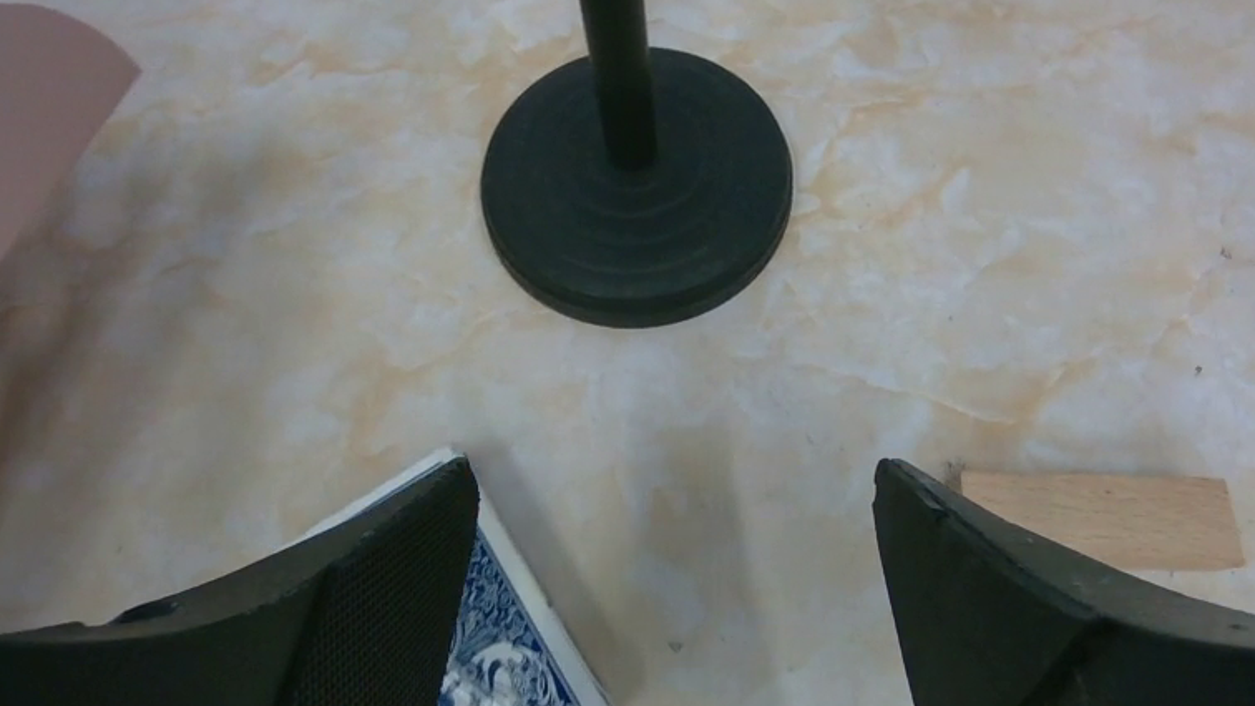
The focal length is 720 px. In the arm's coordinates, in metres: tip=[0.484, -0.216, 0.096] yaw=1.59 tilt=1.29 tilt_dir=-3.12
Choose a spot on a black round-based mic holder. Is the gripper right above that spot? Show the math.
Black round-based mic holder: at (636, 186)
Spot straight below the gripper: (681, 548)
Gap right in the image ≈ -0.015 m
Gap up in the image ≈ 0.115 m
Image right, in the arm's axes = (cos(yaw), sin(yaw)) = (cos(1.59), sin(1.59)) = (-0.019, 1.000)
Image up, in the arm's axes = (-sin(yaw), cos(yaw)) = (-1.000, -0.019)
Move = gap right × image right + gap up × image up = -0.015 × (-0.019, 1.000) + 0.115 × (-1.000, -0.019) = (-0.115, -0.017) m
Target = tip + move = (0.484, -0.216) + (-0.115, -0.017) = (0.369, -0.233) m
Distance to move = √((-0.115)² + (-0.017)²) = 0.116 m
Lined up (within 0.02 m)? 0.116 ≥ 0.02, so no
